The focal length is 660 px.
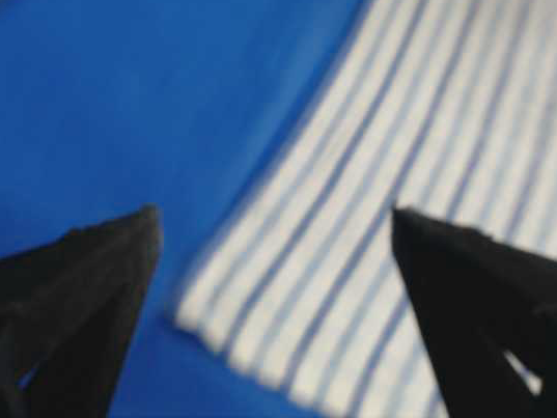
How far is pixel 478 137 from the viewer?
338 mm

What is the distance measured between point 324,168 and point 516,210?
0.093 meters

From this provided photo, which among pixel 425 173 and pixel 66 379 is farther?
pixel 425 173

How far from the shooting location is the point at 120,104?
0.329m

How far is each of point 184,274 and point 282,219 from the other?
0.053 metres

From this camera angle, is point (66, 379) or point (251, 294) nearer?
point (66, 379)

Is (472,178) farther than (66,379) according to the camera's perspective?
Yes

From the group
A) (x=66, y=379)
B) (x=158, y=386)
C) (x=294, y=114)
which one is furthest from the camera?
(x=294, y=114)

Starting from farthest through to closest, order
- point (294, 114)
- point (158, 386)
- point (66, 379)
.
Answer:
point (294, 114)
point (158, 386)
point (66, 379)

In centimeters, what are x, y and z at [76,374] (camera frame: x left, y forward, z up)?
(3.8, 12.2, -3.1)

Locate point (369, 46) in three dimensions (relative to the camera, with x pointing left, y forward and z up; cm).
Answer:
(-5.1, 36.6, 9.1)

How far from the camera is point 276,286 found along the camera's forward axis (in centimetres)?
28.8

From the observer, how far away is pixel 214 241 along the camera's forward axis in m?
0.297

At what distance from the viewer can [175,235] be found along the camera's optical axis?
297 mm

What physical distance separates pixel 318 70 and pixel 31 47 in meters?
0.150

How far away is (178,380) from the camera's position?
26.5 cm

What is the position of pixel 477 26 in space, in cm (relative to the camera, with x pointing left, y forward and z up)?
(-11.4, 37.7, 10.5)

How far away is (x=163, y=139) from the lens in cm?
32.3

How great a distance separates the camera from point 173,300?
282 millimetres

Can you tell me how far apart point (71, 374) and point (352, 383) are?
0.166 m

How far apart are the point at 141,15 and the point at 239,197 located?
12.7 centimetres

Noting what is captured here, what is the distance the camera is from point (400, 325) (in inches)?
11.10

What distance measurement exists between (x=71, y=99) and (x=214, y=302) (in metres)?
0.129
